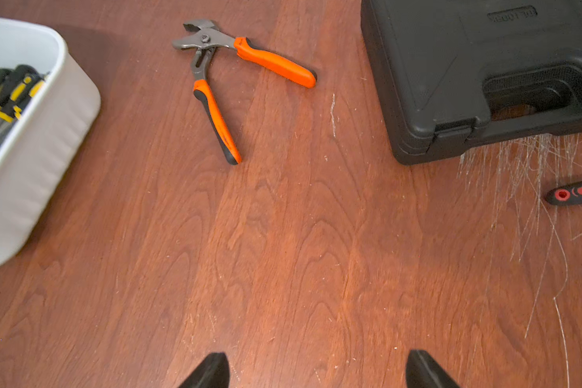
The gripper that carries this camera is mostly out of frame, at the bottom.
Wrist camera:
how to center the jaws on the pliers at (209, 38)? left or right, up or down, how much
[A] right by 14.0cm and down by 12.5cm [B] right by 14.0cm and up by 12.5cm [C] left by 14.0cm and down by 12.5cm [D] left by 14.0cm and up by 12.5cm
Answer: [D] left by 14.0cm and up by 12.5cm
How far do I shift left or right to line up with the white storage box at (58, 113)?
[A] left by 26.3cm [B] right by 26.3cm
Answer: [A] left by 26.3cm
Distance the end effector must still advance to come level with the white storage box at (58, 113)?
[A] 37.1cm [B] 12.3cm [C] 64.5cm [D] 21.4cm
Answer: [D] 21.4cm
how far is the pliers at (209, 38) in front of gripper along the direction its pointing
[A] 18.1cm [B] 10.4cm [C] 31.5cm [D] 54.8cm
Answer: [C] 31.5cm
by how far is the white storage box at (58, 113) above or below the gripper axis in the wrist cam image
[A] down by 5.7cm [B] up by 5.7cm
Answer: [B] up by 5.7cm
